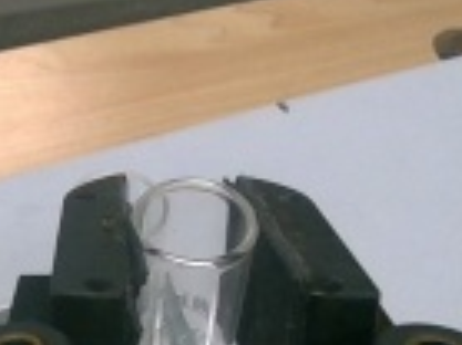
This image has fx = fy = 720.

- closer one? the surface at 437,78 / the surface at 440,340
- The surface at 440,340.
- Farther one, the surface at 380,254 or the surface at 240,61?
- The surface at 240,61.
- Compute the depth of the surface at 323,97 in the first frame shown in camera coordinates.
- 33.3 centimeters.
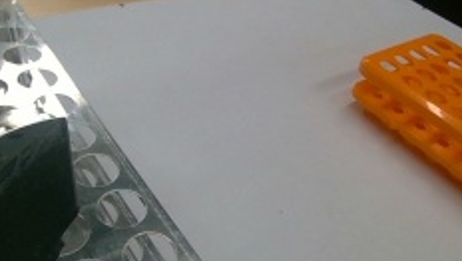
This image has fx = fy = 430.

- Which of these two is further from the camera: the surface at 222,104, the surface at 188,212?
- The surface at 222,104.
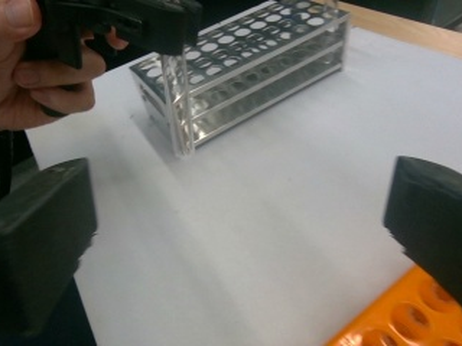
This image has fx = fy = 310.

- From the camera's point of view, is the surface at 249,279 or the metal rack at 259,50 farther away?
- The metal rack at 259,50.
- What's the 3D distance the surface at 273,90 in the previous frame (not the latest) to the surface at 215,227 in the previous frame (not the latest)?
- 15.9 centimeters.
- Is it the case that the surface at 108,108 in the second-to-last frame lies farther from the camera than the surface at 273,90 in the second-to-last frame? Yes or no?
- No.
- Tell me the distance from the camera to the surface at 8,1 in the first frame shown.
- 156.2 centimeters.
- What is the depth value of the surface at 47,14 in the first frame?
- 154.6 centimeters.
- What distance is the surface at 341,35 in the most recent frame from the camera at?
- 37.8 centimeters.
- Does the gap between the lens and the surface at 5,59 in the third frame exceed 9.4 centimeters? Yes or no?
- Yes.
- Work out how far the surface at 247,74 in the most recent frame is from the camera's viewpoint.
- 34.6 centimeters.
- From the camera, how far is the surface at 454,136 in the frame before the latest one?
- 30.6 centimeters.
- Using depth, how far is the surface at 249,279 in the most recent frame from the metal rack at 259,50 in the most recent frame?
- 23.4 centimeters.
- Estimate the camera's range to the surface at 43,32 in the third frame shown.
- 19.3 centimeters.
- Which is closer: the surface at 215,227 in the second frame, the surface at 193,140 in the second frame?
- The surface at 215,227 in the second frame.
